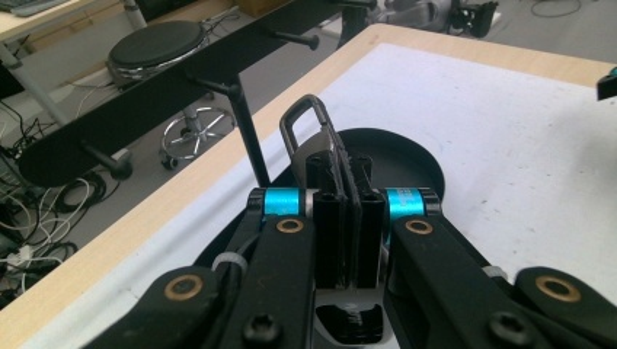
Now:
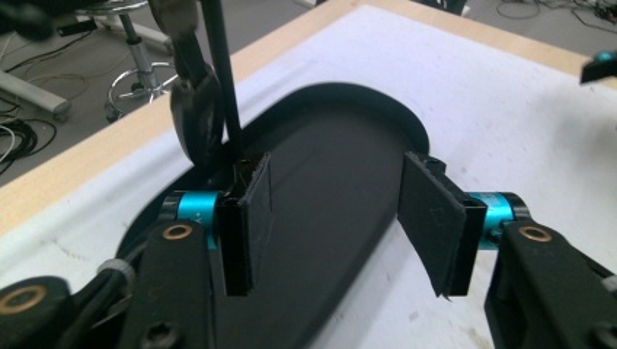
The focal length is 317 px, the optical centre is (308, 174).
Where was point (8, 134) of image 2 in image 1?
[83, 184]
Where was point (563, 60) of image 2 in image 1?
[591, 72]
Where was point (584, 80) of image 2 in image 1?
[601, 97]
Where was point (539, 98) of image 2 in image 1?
[562, 118]
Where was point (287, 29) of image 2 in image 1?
[310, 77]
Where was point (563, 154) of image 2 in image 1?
[591, 176]
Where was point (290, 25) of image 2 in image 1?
[313, 73]
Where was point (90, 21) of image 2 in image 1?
[143, 78]
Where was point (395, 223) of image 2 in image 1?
hidden
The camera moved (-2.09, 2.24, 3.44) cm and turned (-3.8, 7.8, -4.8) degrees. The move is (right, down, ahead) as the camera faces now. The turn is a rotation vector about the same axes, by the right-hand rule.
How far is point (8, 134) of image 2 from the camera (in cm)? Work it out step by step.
In image 1: (83, 184)
Lens distortion: small
With the camera's turn undone = (83, 184) rotated by (3.8, -7.8, 4.8) degrees = (11, 140)
Shift in y = 140 - 134 = 6 px, too small to triangulate
Depth by eye: about 117.6 cm
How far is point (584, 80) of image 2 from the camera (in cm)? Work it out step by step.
In image 1: (601, 97)
Lens distortion: small
With the camera's turn undone = (601, 97) rotated by (3.8, -7.8, 4.8) degrees = (539, 105)
Shift in x = 539 - 584 = -45 px
Pixels from centre = 539 - 308 = 231 px
Depth = (focal length * move right - pixels from centre * move ahead) / shift = (317 * (-2.09) - 231 * 3.44) / (-45) = (-662.53 - 794.64) / (-45) = -1457.17 / (-45) = 32.4 cm
